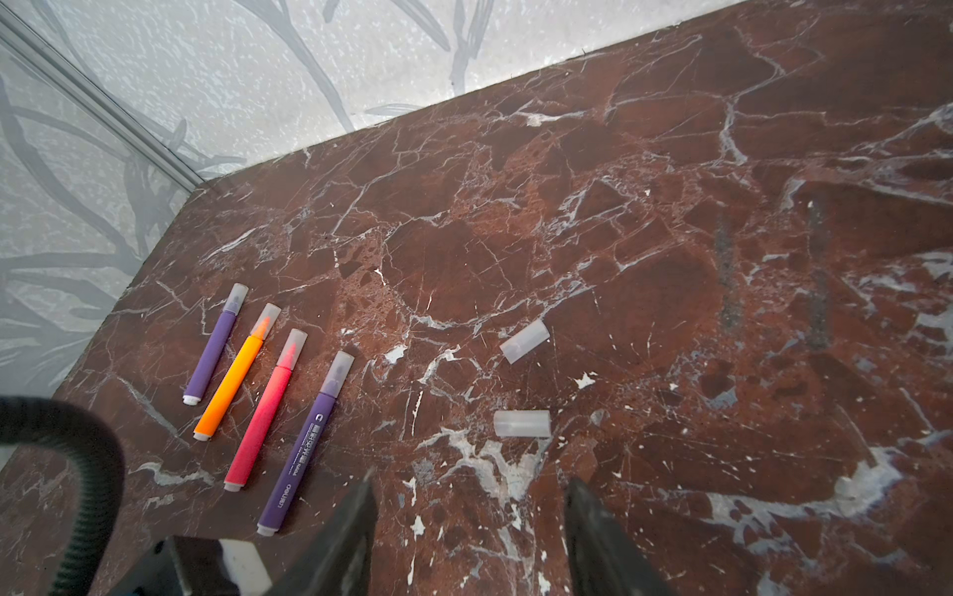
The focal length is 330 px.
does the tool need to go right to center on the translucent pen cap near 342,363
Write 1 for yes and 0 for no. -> 0
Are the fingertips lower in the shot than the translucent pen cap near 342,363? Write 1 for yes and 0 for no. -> 1.
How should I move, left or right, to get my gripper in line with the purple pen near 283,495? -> Left.
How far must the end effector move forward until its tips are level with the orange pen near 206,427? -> 0.168m.
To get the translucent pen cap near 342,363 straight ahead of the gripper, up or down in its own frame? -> Down.
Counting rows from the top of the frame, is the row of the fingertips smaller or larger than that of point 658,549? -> Smaller.
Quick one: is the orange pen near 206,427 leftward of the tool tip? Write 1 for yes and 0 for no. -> 1
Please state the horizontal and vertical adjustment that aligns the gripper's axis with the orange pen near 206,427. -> 0.246m to the left, then 0.153m down.
